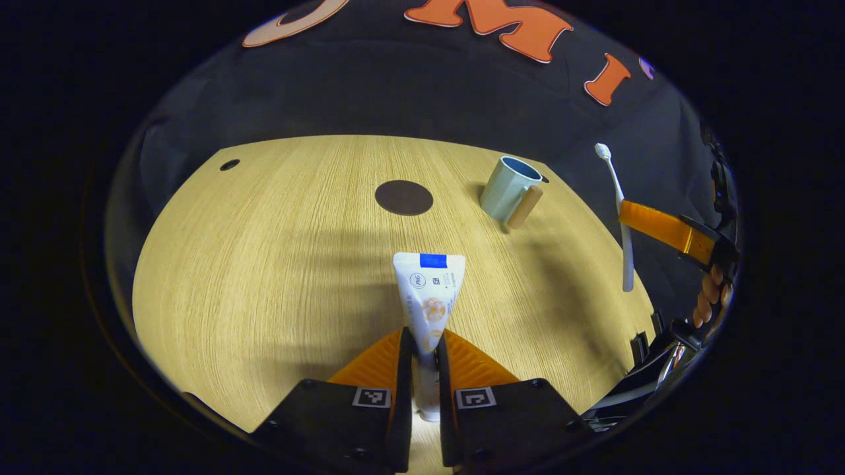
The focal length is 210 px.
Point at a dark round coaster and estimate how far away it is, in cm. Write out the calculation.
Location: (403, 197)
Opposite edges: (375, 192), (432, 203)
Size in the image = √((432 − 375)² + (203 − 192)²) = 58 px
Real size ≈ 10.9 cm
Distance = focal length × real size / size in the image = 210 × 10.9 / 58 = 39.5 cm
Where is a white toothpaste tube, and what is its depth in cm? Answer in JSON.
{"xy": [428, 297], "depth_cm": 10.5}
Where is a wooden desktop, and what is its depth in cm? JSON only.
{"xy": [277, 264], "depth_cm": 24.0}
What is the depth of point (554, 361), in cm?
22.0
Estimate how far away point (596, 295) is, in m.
0.32
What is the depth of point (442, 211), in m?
0.38
